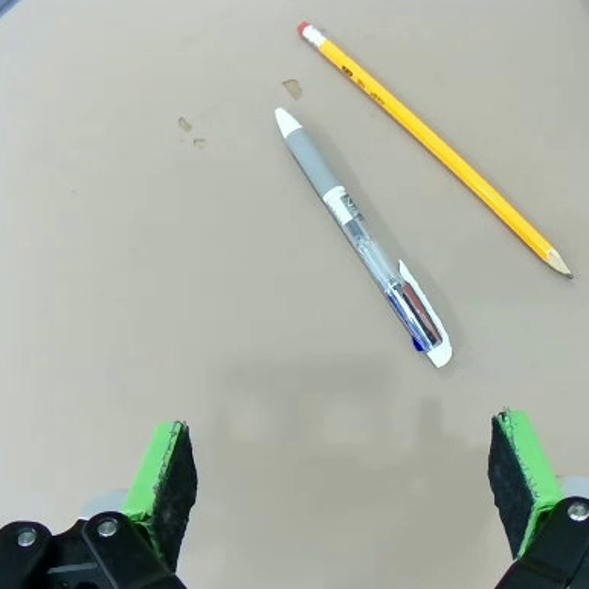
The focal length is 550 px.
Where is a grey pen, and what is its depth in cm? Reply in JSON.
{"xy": [400, 287], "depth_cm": 24.0}
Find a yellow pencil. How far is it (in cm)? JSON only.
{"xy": [473, 180], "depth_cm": 24.2}
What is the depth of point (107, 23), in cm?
28.8
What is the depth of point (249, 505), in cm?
24.2
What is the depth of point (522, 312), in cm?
23.5
